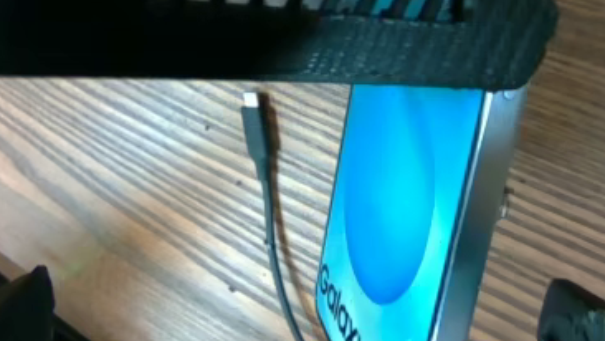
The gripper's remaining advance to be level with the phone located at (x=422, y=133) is 0.021 m.
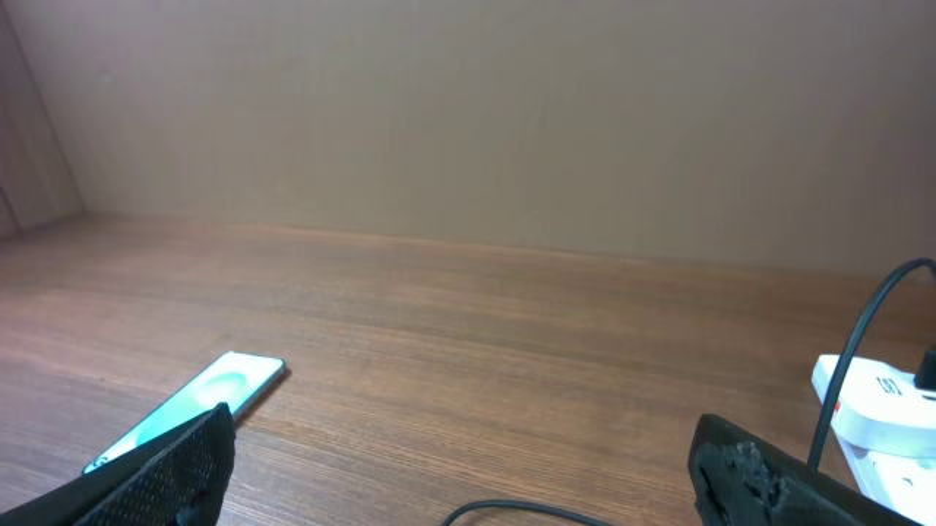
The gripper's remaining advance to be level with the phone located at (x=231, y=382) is 0.247 m.
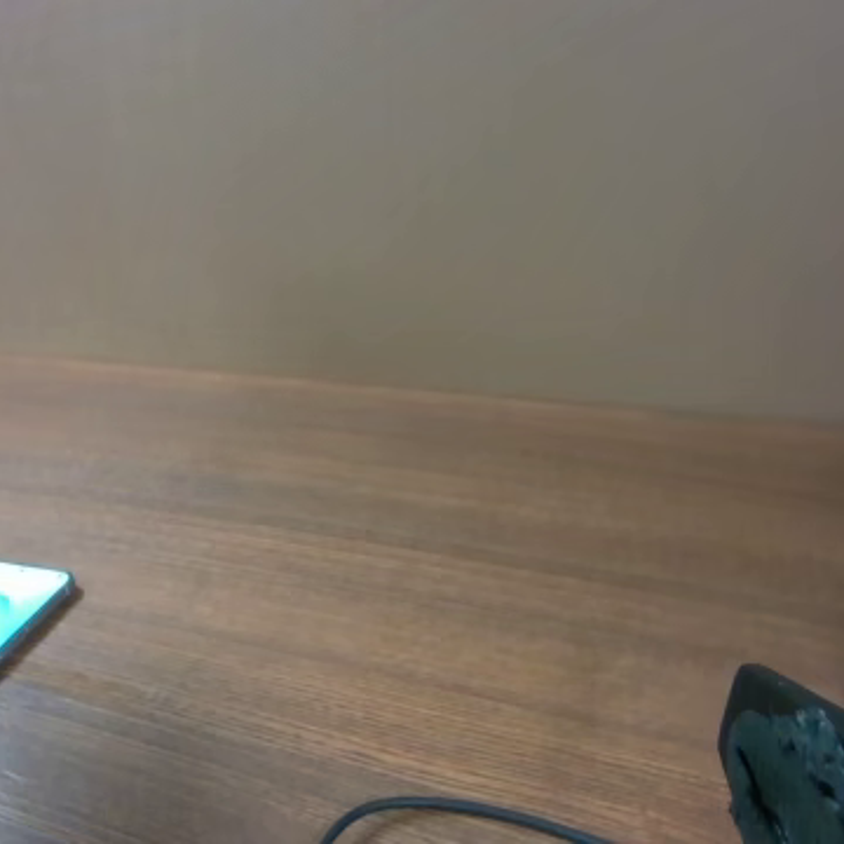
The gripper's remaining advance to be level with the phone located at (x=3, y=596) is 0.256 m.
